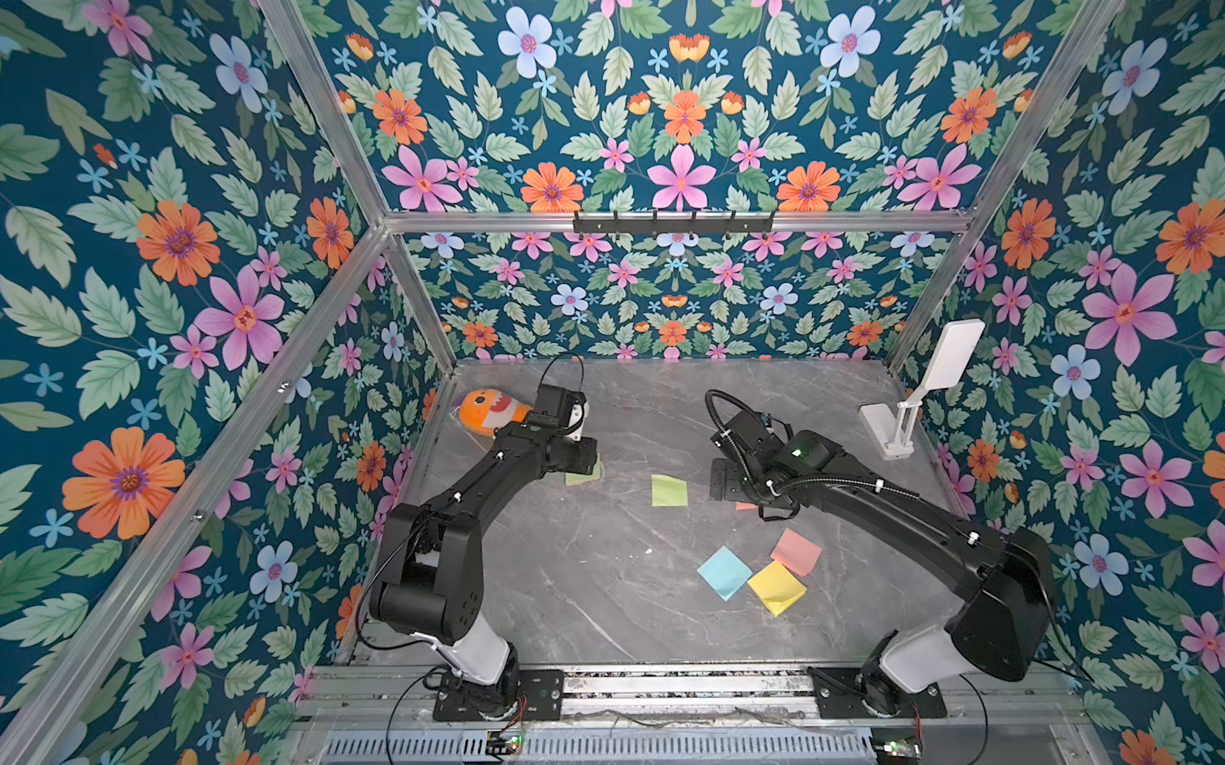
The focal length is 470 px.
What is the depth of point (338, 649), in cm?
84.2
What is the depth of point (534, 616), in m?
0.83
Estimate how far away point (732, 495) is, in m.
0.73
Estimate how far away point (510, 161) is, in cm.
87.1
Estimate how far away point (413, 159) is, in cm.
86.5
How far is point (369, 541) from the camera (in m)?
0.94
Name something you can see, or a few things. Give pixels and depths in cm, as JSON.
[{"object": "large blue memo pad", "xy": [725, 572], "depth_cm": 88.2}, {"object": "black hook rail", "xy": [585, 222], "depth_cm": 93.5}, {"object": "large pink memo pad", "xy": [795, 553], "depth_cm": 90.1}, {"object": "yellow memo pad", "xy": [776, 588], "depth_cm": 85.8}]
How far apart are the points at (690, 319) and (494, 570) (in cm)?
71.7
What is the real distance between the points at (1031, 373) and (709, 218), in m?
0.66
